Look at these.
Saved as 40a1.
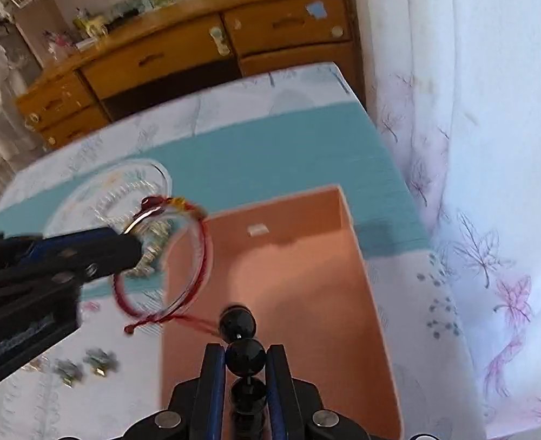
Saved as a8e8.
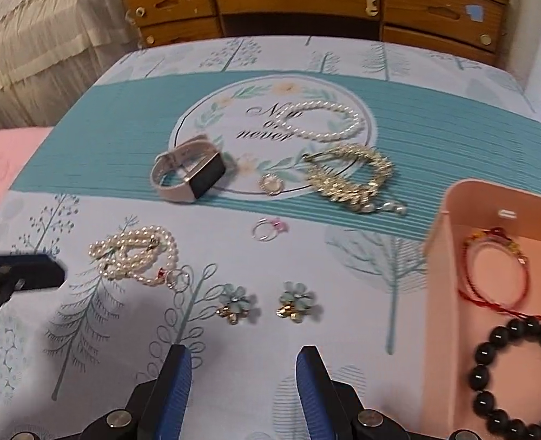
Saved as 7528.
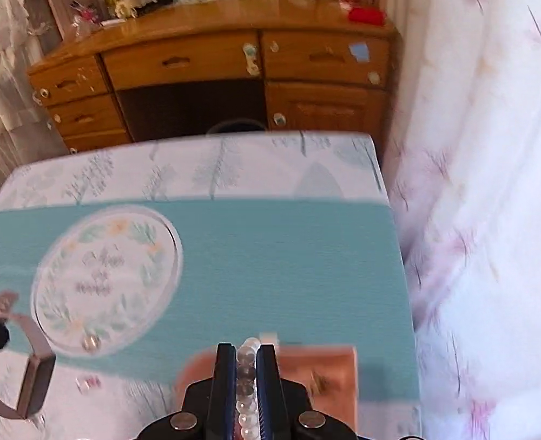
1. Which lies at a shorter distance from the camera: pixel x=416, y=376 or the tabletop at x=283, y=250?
pixel x=416, y=376
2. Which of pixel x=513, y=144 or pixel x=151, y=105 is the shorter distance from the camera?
pixel x=513, y=144
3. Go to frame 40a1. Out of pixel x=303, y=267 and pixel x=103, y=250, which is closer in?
pixel x=103, y=250
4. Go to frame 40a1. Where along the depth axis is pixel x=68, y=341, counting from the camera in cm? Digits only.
26.2
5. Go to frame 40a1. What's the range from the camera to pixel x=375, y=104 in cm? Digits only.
67.1
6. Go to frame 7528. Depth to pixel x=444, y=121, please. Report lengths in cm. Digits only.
47.6
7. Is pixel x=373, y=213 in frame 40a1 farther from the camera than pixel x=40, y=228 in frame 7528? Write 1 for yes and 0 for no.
0
